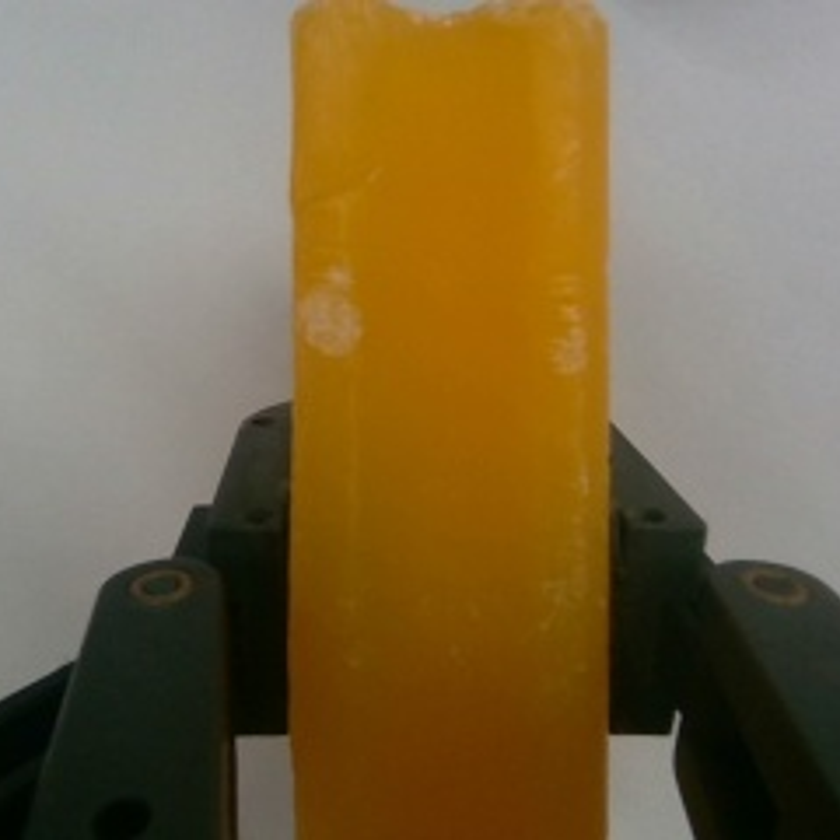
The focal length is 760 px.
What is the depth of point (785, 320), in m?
0.169
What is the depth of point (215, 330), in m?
0.166
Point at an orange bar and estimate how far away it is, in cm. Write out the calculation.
Pixel: (446, 190)
Edges: (295, 419), (607, 419)
Size in the image = 607 - 295 = 312 px
True size ≈ 3.1 cm
Distance = focal length * true size / size in the image = 760 * 3.1 / 312 = 7.6 cm
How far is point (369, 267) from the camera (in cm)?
7.4
